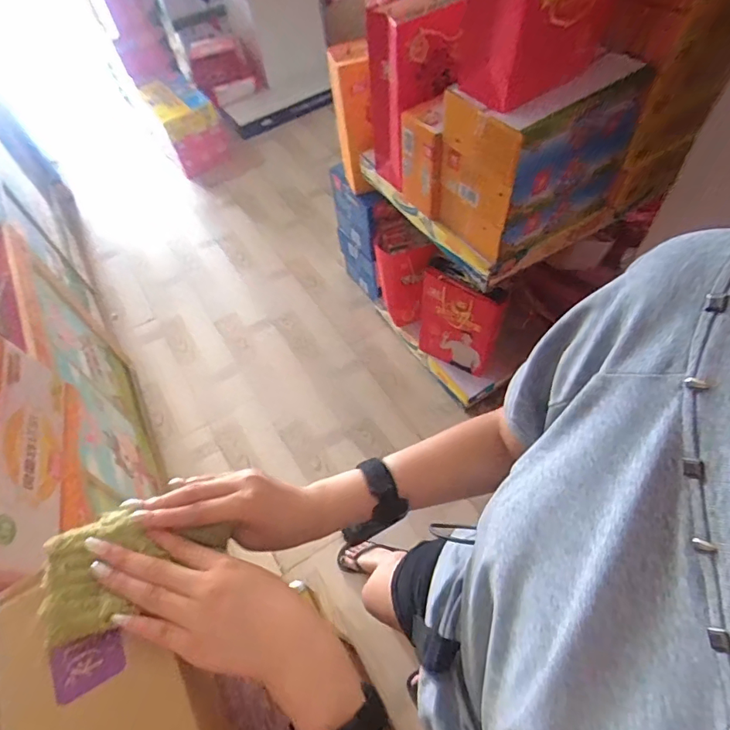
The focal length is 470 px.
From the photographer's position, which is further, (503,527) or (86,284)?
(86,284)

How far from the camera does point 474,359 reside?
1498 millimetres

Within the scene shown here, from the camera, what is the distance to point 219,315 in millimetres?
1923

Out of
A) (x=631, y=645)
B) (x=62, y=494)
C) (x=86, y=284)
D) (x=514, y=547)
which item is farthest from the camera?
(x=86, y=284)

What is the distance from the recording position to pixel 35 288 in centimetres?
125.5

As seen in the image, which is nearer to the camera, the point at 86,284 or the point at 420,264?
the point at 420,264

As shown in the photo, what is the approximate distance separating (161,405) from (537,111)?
59.01 inches

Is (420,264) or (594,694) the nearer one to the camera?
(594,694)

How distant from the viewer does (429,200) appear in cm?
105.9

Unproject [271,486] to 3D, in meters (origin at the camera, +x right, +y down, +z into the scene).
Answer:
(-0.080, 0.104, 0.408)

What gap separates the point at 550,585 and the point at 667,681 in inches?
2.75

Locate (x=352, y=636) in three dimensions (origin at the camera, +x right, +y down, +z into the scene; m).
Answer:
(-0.034, 0.712, 1.242)

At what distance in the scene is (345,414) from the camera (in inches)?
65.68

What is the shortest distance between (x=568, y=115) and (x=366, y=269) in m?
0.965

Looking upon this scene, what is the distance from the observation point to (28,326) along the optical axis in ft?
3.542

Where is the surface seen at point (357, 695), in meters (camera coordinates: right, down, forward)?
(-0.005, 0.221, 0.316)

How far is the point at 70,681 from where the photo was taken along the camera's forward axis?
31.3 cm

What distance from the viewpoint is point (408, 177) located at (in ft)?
3.530

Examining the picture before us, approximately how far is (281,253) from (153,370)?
0.723m

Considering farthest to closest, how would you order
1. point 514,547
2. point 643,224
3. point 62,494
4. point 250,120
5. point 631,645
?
point 250,120, point 643,224, point 62,494, point 514,547, point 631,645

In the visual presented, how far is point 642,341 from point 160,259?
220.0 centimetres

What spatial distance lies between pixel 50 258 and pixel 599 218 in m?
1.768

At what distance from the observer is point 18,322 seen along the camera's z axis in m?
1.064
